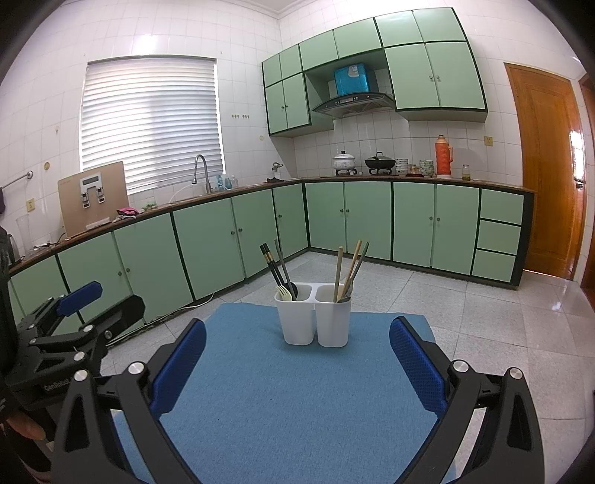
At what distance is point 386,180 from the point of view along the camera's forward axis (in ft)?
5.578

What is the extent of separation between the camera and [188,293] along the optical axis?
60.30 inches

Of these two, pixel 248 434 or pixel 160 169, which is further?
pixel 160 169

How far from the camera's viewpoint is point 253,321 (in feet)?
1.890

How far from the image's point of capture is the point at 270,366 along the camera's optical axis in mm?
424

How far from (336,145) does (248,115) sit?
1092 millimetres

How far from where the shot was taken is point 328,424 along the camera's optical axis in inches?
11.24

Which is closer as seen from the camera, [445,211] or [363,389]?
[363,389]

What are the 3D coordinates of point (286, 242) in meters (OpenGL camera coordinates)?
(-0.108, 0.104, -2.238)

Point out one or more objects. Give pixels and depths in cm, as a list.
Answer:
- white two-compartment utensil holder (315, 315): 44.0 cm
- blue mat (290, 395): 35.1 cm
- pale fork (283, 292): 46.8 cm

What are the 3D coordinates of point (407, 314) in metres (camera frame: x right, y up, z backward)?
(0.285, -0.159, -0.531)

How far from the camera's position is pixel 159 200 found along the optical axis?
67.45 inches

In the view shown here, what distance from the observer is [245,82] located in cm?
206.4

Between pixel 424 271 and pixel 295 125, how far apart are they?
194.3cm

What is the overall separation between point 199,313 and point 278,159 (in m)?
2.038

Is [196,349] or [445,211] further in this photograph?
[445,211]

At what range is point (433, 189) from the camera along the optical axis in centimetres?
145.5

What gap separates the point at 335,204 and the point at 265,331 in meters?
1.768
